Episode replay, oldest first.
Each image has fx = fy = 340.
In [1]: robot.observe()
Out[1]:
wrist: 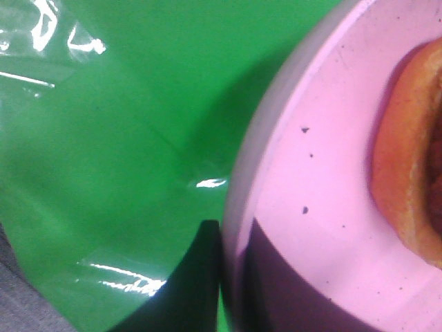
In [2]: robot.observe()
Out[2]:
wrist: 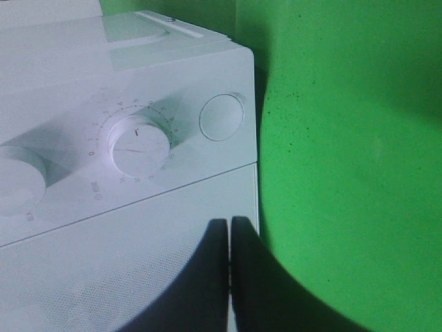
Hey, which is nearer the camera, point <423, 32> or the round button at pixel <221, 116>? point <423, 32>
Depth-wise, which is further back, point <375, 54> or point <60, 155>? Point <60, 155>, I'd say.
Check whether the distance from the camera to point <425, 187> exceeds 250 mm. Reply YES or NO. NO
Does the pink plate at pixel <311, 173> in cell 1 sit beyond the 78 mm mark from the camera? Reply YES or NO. YES
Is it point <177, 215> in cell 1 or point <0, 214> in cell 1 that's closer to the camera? Point <0, 214> in cell 1 is the nearer one.
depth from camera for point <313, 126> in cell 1 Looks like 120 mm.
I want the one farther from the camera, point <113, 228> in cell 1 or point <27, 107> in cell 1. Point <113, 228> in cell 1 is the more distant one.
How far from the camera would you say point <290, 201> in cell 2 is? It's roughly 269 mm from the lens.
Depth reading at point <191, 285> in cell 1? I'd say 76 mm.
